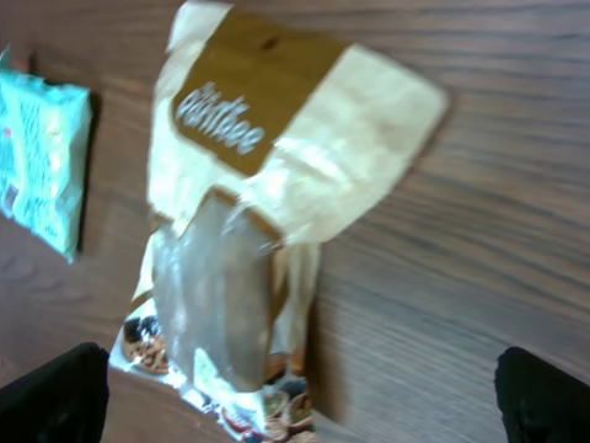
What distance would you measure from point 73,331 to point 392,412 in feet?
0.874

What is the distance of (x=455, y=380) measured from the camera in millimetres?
190

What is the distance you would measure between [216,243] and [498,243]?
0.121 metres

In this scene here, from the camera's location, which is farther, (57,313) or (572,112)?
(57,313)

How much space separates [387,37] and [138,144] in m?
0.164

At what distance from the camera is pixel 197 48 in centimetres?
19.0

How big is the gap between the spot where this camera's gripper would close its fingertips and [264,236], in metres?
0.075

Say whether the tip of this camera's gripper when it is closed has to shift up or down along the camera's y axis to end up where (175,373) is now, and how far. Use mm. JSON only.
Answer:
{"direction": "down", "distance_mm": 61}

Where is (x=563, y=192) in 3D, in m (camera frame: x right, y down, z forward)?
(0.107, -0.011, 0.152)

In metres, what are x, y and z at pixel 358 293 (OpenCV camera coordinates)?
(0.033, 0.037, 0.204)

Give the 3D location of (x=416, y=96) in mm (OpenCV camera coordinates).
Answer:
(45, -46, 146)

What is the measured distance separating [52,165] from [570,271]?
11.46 inches

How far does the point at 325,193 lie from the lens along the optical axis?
0.498 feet

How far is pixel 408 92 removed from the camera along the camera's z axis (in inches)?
5.76

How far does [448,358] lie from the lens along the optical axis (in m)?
0.190

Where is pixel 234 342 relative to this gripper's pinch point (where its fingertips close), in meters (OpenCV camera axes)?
(-0.033, 0.023, 0.097)

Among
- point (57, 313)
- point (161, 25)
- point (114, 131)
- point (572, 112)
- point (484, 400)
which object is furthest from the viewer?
point (57, 313)

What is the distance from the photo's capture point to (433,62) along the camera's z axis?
0.539 ft

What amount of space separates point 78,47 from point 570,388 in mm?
302

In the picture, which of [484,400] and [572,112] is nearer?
[572,112]

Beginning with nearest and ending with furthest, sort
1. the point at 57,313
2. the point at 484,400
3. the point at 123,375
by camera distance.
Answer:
the point at 484,400, the point at 123,375, the point at 57,313

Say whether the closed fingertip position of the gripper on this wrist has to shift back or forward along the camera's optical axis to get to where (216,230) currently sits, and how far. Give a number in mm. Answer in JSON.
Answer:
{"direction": "forward", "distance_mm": 73}

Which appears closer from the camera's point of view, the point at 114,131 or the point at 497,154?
the point at 497,154

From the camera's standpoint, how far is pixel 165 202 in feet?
0.672

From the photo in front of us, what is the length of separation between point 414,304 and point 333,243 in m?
0.050

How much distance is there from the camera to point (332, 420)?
0.756 ft

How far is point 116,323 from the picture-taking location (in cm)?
30.4
